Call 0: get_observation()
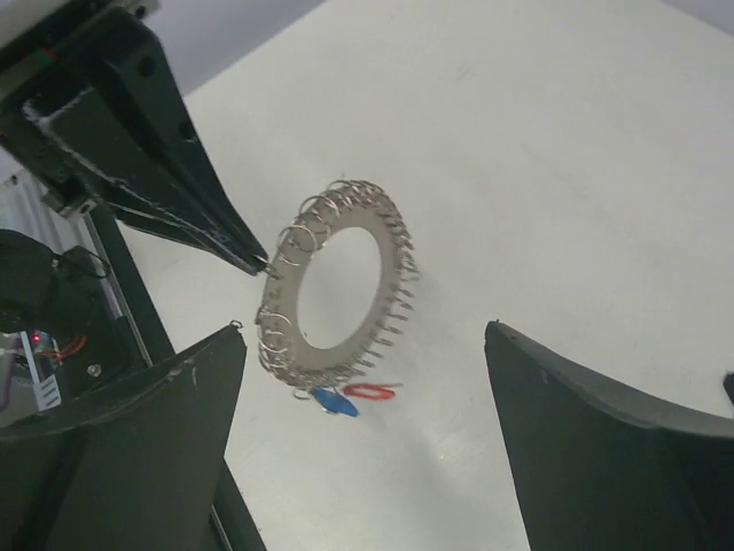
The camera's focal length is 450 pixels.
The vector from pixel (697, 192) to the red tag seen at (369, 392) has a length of 0.372 meters.
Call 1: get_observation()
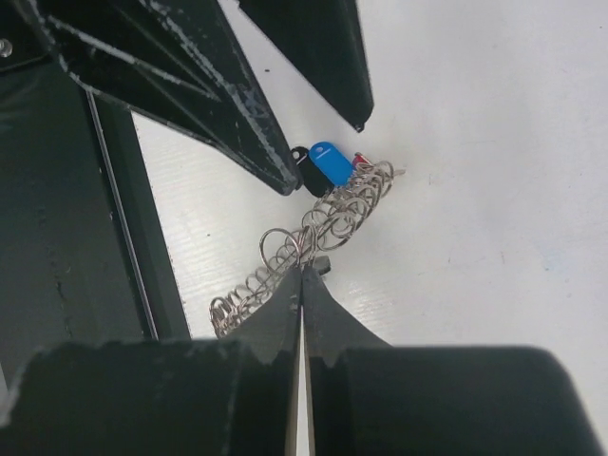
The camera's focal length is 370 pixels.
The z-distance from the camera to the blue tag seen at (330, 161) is 0.295 meters.
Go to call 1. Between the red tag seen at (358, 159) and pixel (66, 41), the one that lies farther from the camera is the red tag seen at (358, 159).
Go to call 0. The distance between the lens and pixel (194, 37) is 0.679 meters.
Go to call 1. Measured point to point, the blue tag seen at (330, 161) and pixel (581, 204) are 0.207 meters apart.
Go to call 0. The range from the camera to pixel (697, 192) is 0.430 meters.
